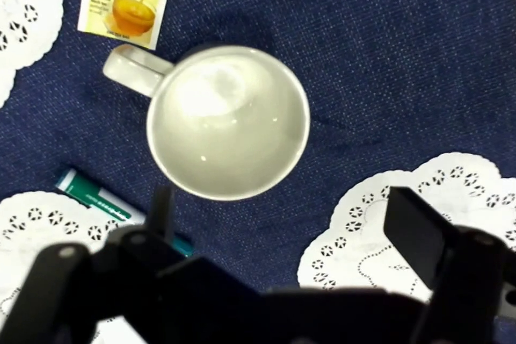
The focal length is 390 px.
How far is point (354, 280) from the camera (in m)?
0.404
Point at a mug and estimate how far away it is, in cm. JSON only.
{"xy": [228, 128], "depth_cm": 30.5}
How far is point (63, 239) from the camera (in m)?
0.354
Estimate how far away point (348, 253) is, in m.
0.389
